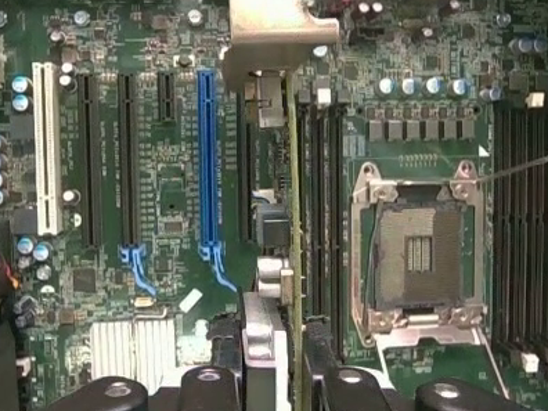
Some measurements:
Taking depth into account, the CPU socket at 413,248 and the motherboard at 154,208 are 0.143m apart.
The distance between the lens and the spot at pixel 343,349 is 0.307m.
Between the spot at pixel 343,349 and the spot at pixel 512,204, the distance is 0.125m.
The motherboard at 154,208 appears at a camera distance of 0.286m.
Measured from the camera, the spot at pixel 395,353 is 0.314m away.
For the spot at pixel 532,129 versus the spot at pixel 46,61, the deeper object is the spot at pixel 532,129.
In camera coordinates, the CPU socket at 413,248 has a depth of 0.309m.
